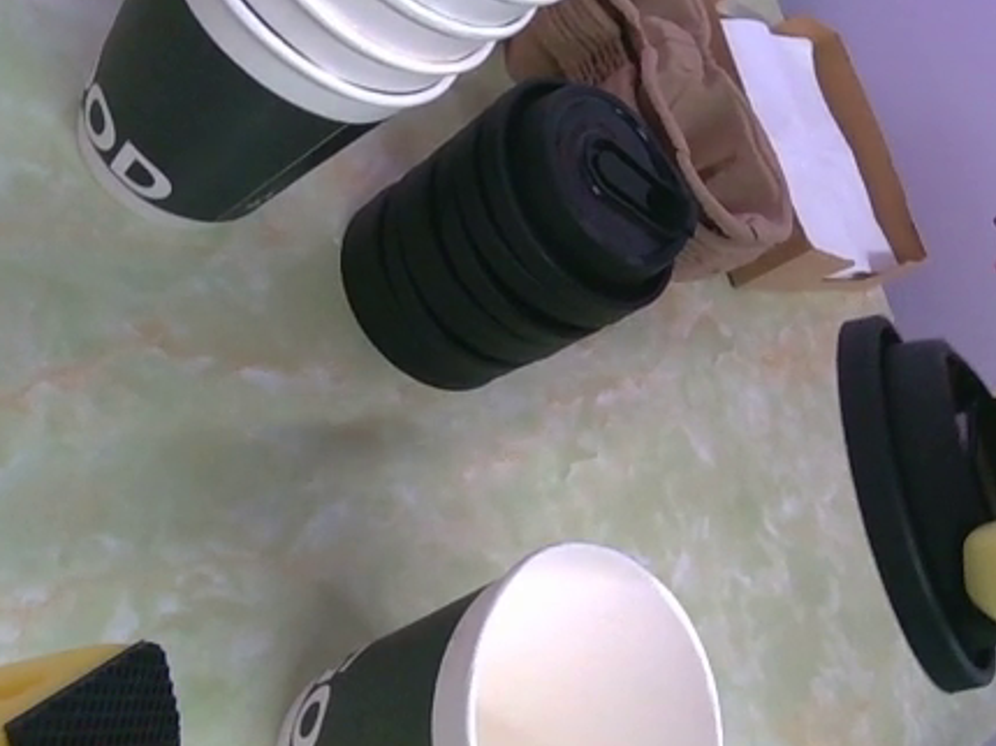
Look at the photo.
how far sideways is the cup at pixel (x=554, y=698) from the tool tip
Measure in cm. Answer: 1.6 to the left
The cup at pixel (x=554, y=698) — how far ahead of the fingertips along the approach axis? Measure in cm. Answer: 11.5
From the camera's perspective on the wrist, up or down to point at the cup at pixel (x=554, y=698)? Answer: down
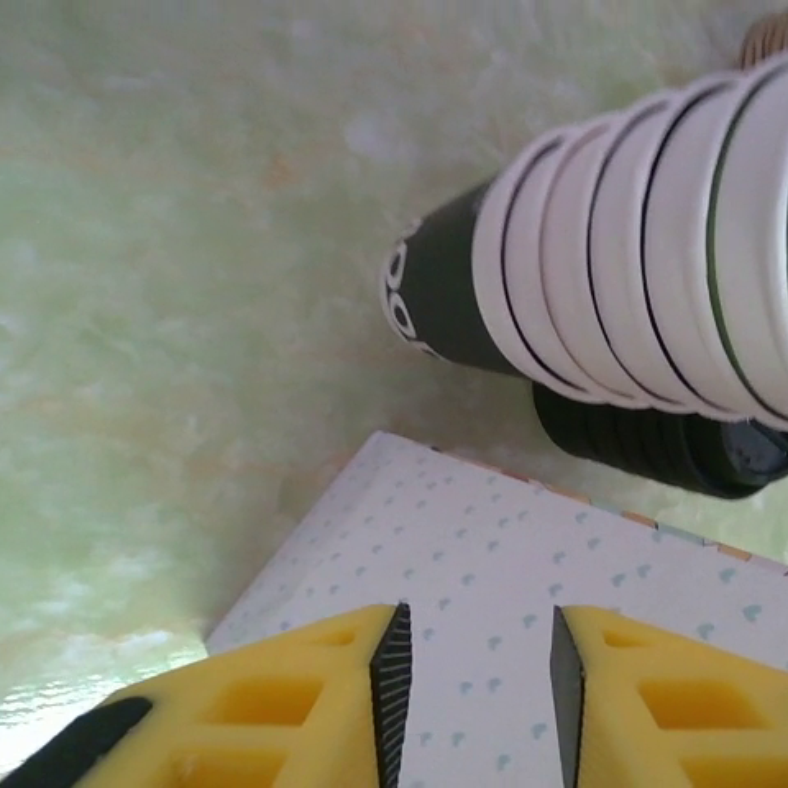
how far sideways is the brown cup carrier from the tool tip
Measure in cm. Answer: 15.4 to the right
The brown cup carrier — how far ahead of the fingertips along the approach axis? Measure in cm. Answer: 31.3
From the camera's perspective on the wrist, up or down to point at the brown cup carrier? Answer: up
